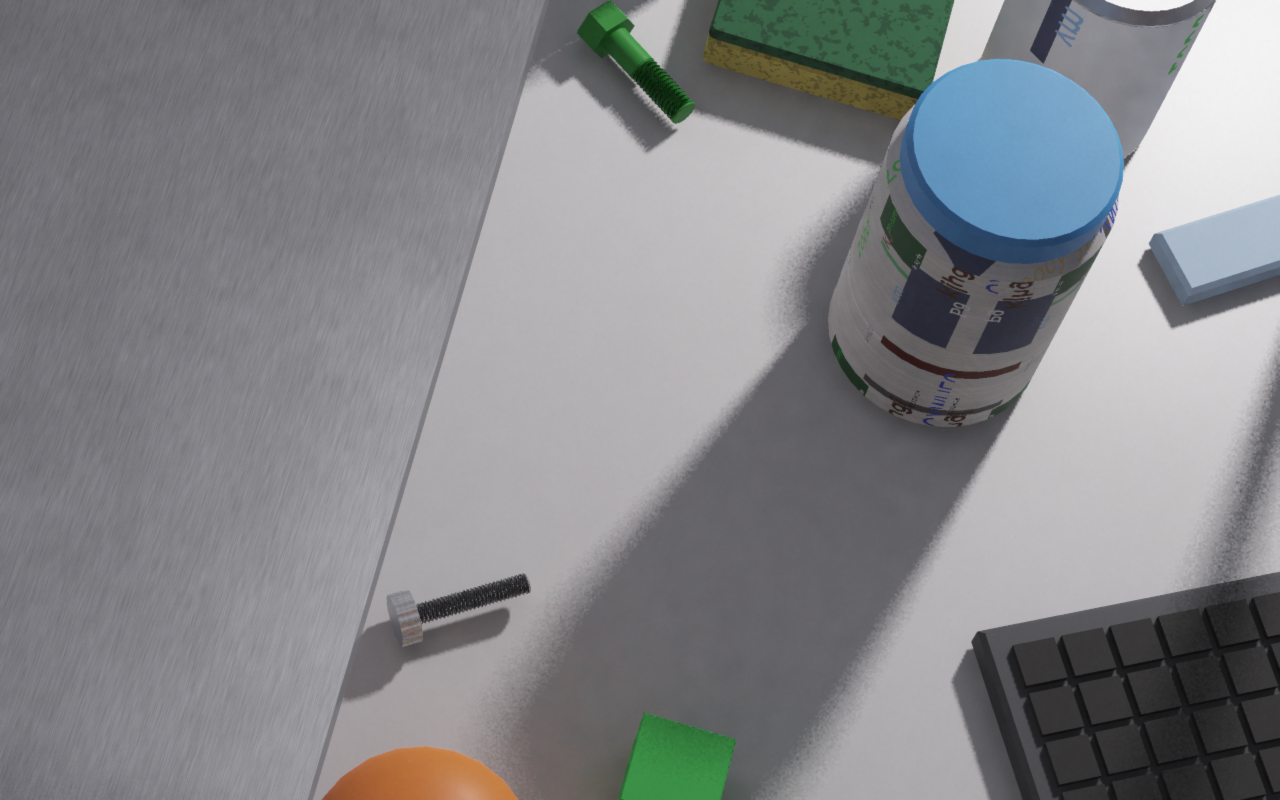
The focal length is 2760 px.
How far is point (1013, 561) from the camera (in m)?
1.03
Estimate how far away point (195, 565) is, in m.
1.67
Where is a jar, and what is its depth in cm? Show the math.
Pixel: (975, 241)
Endpoints: (873, 189), (1074, 296)
Apparent size = sqrt((1074 - 873)**2 + (296 - 189)**2) = 228 px
Real size ~ 8.1 cm
Distance = focal length * real size / apparent size = 2760 * 8.1 / 228 = 98.1 cm
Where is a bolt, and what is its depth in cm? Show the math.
Pixel: (459, 602)
Endpoints: (391, 622), (529, 582)
Apparent size = sqrt((529 - 391)**2 + (622 - 582)**2) = 144 px
Real size ~ 5.2 cm
Distance = focal length * real size / apparent size = 2760 * 5.2 / 144 = 99.7 cm
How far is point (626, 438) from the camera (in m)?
1.03
